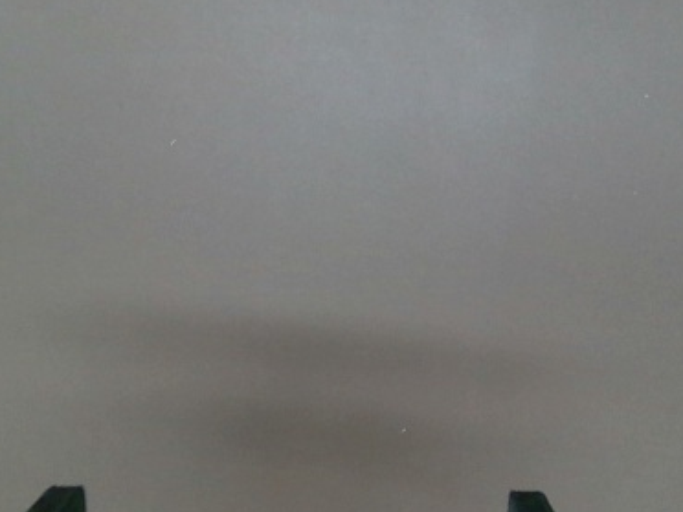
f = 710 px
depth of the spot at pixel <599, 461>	58 centimeters
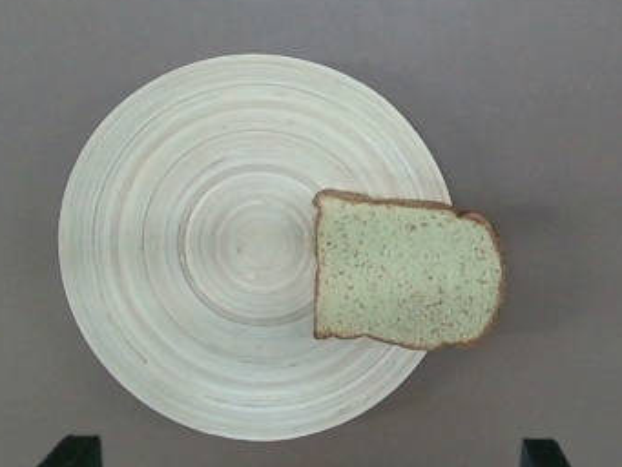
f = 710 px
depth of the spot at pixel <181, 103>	52 centimeters
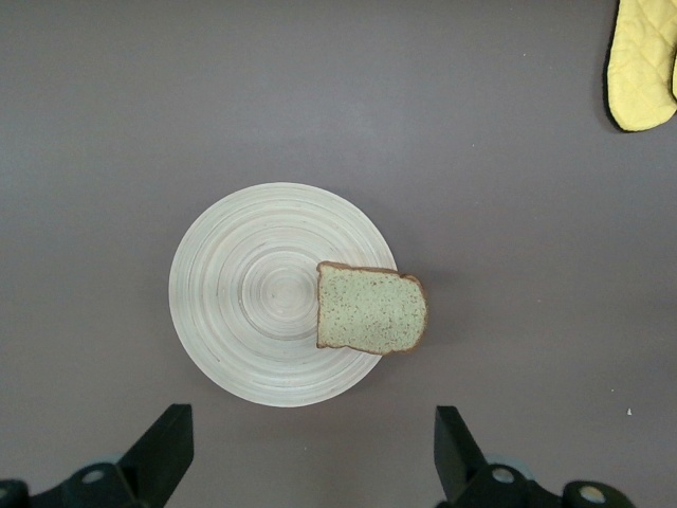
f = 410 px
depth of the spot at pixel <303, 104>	53 centimeters
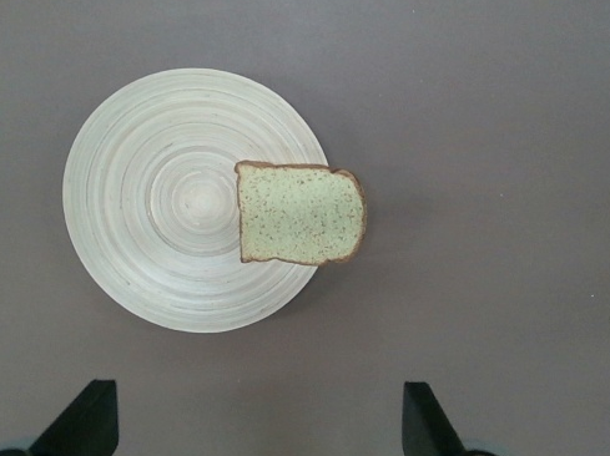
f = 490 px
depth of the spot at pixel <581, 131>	56 centimeters
